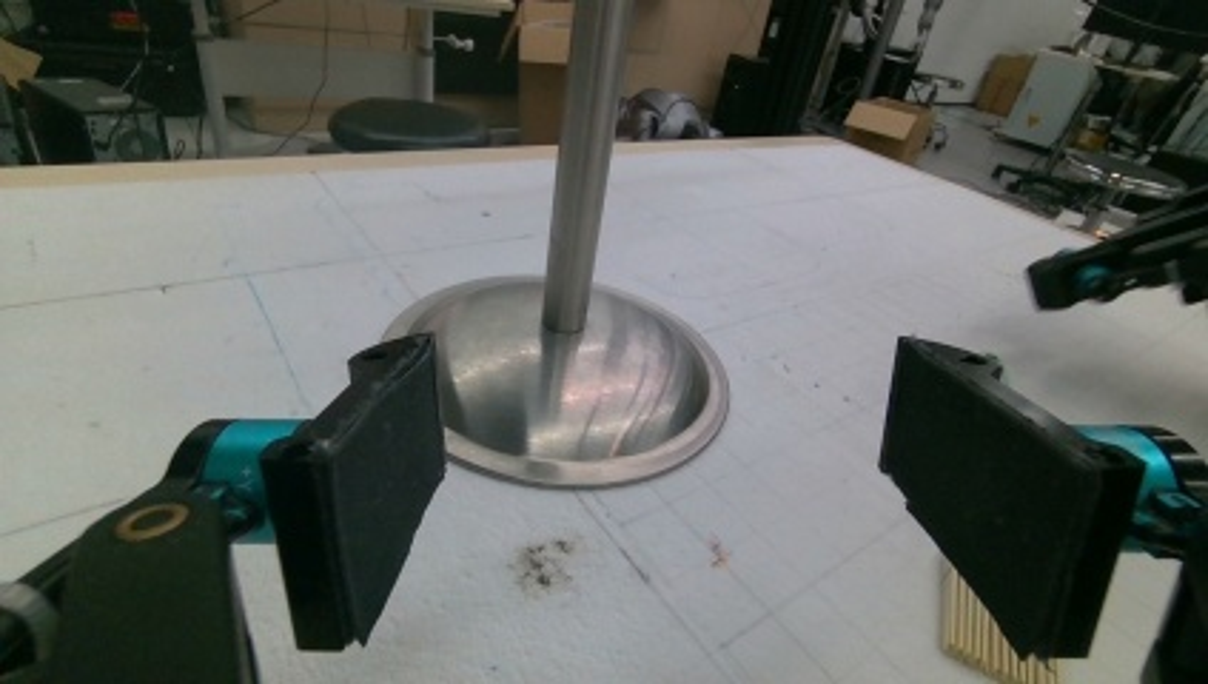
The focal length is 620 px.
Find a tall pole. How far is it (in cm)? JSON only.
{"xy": [571, 240], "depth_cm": 23.5}
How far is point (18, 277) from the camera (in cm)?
26.4
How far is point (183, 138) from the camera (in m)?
2.01
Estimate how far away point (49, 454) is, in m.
0.19
